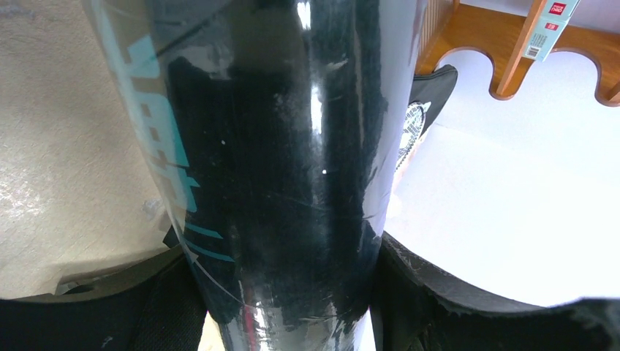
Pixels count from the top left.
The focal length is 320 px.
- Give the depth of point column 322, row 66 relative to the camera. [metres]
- About 0.059 metres
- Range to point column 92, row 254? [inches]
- About 7.9 inches
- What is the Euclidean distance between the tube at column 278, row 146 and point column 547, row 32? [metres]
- About 0.468 metres
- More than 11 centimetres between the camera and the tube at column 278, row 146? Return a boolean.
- False
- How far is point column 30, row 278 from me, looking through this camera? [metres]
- About 0.176 metres
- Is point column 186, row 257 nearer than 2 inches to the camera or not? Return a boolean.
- False
